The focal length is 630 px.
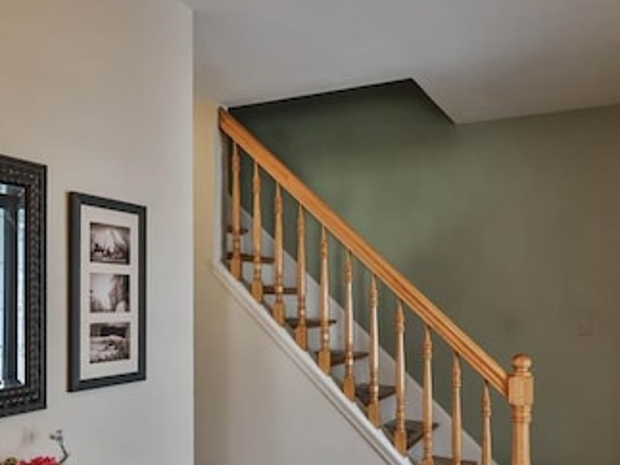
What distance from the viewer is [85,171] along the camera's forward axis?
1903 mm

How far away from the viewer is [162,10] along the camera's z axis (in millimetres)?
2274

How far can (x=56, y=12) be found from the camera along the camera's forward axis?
1.86 meters

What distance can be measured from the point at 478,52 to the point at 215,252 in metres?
1.62

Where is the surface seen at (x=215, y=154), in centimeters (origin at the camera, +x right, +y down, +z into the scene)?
(-51, -41, 348)

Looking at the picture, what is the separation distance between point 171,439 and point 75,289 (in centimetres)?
69

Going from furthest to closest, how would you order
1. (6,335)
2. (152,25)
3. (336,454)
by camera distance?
(336,454), (152,25), (6,335)

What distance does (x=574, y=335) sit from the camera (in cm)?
361

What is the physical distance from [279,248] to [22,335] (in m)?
1.84

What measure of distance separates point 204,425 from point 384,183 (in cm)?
190

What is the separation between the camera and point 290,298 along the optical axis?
153 inches

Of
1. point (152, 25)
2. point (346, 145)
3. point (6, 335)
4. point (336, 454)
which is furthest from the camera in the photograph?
point (346, 145)

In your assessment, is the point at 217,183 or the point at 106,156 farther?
the point at 217,183

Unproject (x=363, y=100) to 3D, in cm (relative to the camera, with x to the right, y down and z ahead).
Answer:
(35, -84, 419)

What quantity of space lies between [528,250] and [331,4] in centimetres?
207

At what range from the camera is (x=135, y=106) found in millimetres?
2115

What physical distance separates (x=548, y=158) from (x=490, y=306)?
93 centimetres

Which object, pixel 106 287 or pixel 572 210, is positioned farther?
pixel 572 210

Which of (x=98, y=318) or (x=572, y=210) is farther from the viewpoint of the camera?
(x=572, y=210)

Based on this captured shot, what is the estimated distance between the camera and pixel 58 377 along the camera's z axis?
1744 millimetres

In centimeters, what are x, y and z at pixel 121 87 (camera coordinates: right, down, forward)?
(-60, -46, 207)

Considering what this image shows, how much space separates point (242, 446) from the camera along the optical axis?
10.4 ft

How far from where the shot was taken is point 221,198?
3469 mm
